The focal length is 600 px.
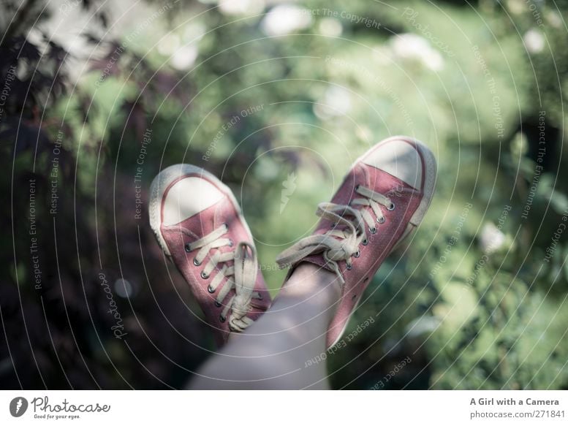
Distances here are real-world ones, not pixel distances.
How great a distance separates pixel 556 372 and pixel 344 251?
15.6 inches

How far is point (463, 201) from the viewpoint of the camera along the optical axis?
1.18 m

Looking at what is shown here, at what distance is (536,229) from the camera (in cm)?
109

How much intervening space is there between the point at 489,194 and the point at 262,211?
0.44m

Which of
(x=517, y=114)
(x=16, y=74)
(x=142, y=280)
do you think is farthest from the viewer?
(x=517, y=114)

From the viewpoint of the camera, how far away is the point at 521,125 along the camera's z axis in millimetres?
1183

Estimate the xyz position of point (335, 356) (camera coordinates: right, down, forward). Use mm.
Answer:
(93, 262, 1094)

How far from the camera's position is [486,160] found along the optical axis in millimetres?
1197

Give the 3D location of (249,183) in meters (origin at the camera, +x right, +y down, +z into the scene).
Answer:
(-0.07, -0.06, 1.16)

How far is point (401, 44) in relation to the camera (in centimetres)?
124

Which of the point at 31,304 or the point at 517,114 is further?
the point at 517,114

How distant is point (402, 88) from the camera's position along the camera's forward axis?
1226mm

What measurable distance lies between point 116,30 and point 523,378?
33.6 inches

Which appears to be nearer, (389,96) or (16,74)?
(16,74)

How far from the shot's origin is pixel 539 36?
3.80 ft

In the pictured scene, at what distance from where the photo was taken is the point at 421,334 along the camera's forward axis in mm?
1073

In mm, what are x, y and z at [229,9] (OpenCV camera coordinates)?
(-107, -402, 1187)

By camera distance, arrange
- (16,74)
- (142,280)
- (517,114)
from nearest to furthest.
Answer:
1. (16,74)
2. (142,280)
3. (517,114)

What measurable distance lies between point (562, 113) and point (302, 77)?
1.67 feet

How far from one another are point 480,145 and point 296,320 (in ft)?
2.04

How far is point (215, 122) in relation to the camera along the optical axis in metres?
1.15

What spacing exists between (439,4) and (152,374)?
3.03 feet

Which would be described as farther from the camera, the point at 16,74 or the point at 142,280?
the point at 142,280
